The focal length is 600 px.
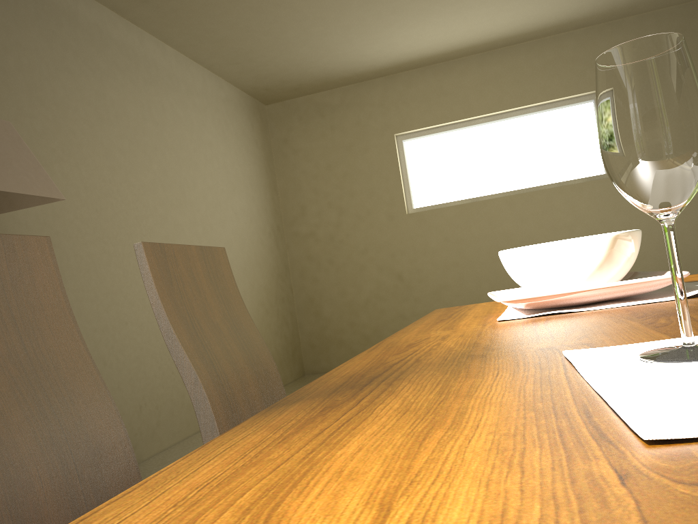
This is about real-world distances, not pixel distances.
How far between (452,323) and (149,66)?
4.13 metres

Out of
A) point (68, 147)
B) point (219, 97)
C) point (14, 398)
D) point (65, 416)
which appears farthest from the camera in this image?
point (219, 97)

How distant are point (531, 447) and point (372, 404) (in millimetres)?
176

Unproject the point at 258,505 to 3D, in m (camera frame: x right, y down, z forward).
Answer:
(-0.04, 0.11, 0.27)

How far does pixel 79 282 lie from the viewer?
344 cm

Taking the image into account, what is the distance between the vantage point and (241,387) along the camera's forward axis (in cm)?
120

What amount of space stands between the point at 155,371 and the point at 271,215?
269 cm

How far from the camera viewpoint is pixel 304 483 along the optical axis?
0.29 metres

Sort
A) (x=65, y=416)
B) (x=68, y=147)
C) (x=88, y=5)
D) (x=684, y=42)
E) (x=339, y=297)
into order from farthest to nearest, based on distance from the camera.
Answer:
1. (x=339, y=297)
2. (x=88, y=5)
3. (x=68, y=147)
4. (x=65, y=416)
5. (x=684, y=42)

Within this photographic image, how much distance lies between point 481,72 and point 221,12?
9.16 ft

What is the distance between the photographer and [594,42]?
5772 millimetres

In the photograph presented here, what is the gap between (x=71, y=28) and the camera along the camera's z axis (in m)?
3.72

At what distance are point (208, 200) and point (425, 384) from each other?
15.6 feet

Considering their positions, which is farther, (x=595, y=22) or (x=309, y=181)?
(x=309, y=181)

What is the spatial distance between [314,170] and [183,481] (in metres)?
6.31

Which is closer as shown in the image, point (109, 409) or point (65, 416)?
point (65, 416)

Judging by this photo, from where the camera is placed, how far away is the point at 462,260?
6.11 metres

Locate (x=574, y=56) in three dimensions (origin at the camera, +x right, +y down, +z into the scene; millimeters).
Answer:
(2176, -1972, 5821)

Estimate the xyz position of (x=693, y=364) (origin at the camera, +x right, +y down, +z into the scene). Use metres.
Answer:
(0.23, 0.07, 0.41)

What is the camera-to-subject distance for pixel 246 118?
611 centimetres

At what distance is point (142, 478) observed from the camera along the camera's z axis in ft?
11.0

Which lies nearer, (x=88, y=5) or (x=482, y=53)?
(x=88, y=5)

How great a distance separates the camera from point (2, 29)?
3.18 m
